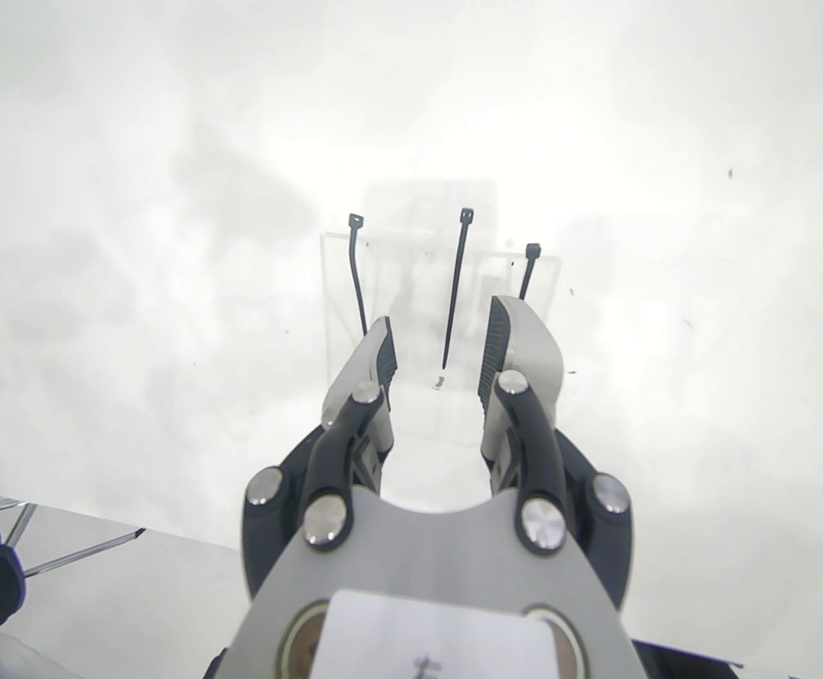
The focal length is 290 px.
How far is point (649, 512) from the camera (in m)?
0.190
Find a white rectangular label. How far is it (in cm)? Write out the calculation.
Pixel: (373, 635)
Endpoints: (321, 634), (551, 634)
Apparent size = 551 - 321 = 230 px
Real size ≈ 3.7 cm
Distance = focal length · real size / apparent size = 290 · 3.7 / 230 = 4.7 cm
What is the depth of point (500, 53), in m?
0.122
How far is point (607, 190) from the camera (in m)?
0.133
